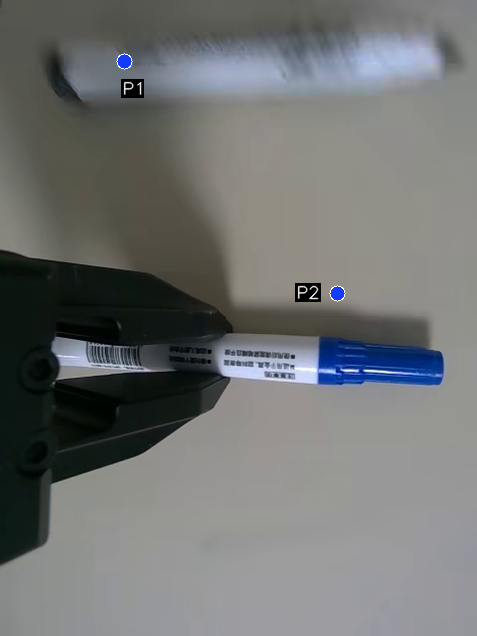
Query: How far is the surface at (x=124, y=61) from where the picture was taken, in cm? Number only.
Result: 12.7
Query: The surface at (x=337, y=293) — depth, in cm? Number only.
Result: 11.7
